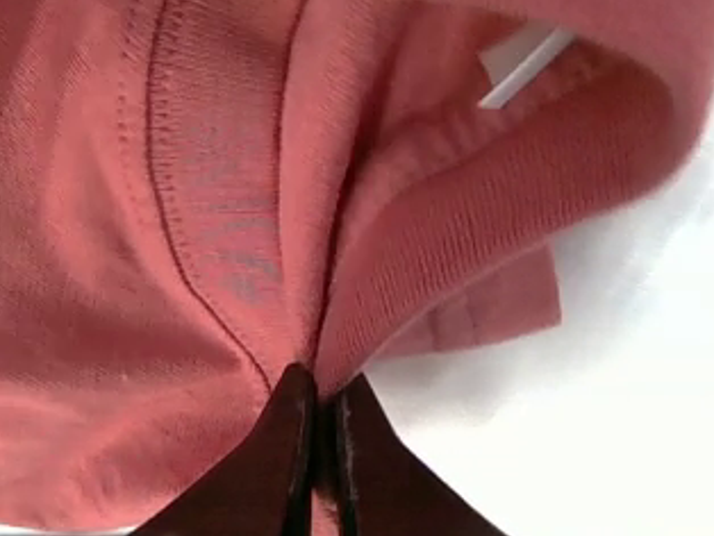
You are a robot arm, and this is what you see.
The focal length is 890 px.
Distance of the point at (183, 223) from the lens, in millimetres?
approx. 137 millimetres
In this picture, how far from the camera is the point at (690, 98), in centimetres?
approx. 11.4 centimetres
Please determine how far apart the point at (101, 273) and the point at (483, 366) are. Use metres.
approx. 0.075 metres
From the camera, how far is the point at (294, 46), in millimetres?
approx. 127 millimetres
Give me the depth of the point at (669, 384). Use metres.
approx. 0.165 metres
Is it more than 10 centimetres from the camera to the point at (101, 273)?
yes
